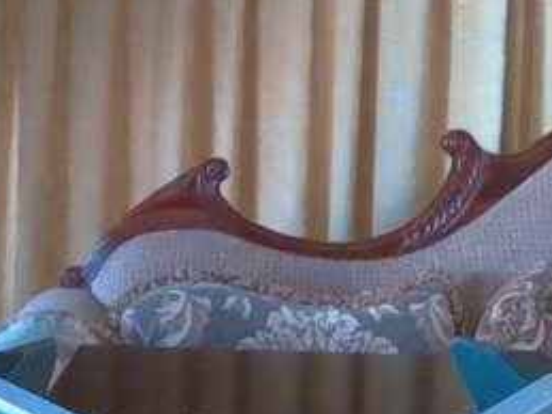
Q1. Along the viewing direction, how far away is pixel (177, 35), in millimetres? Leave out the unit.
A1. 2394

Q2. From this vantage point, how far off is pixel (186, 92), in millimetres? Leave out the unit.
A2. 2414

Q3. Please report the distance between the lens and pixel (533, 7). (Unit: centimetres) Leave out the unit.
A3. 246.8

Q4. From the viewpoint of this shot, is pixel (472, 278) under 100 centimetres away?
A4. No.

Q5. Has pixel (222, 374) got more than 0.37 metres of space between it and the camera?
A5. Yes.

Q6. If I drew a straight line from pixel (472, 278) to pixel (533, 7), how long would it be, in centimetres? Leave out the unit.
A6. 99.2

